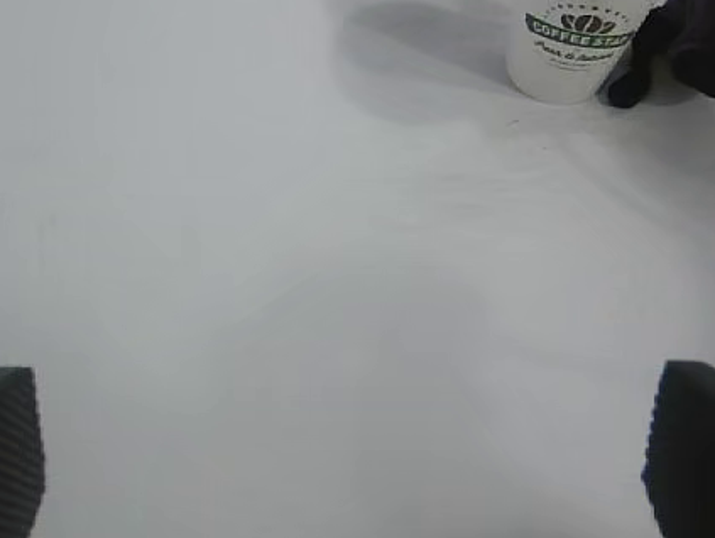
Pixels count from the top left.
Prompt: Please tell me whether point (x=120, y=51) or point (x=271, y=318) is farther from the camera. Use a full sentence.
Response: In terms of distance to the camera, between point (x=120, y=51) and point (x=271, y=318) the larger belongs to point (x=120, y=51).

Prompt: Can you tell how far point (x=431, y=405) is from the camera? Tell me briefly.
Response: Point (x=431, y=405) lies at roughly 382 millimetres from the camera.

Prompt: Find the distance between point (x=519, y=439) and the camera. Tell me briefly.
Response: The camera sees point (x=519, y=439) at a depth of 377 millimetres.

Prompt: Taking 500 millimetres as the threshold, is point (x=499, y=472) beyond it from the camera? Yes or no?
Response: no

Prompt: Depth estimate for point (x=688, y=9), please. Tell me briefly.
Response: Point (x=688, y=9) sits 459 millimetres from the camera.

